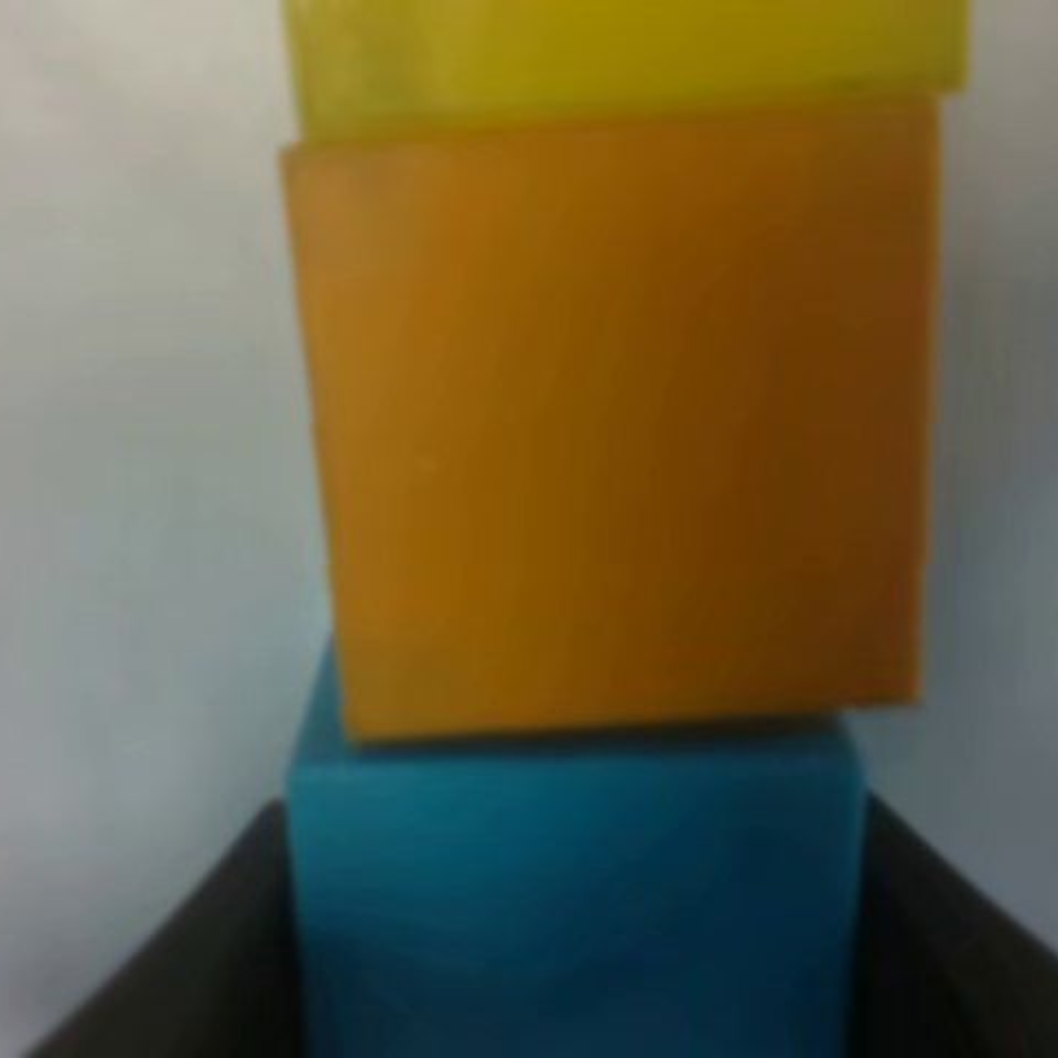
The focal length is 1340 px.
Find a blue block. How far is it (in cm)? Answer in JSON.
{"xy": [569, 884], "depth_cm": 9.7}
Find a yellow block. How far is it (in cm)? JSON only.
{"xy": [624, 45], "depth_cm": 7.7}
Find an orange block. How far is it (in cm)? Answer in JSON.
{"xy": [611, 422], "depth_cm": 8.4}
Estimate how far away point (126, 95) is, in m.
0.116
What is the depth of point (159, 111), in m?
0.117
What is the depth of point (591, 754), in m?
0.094
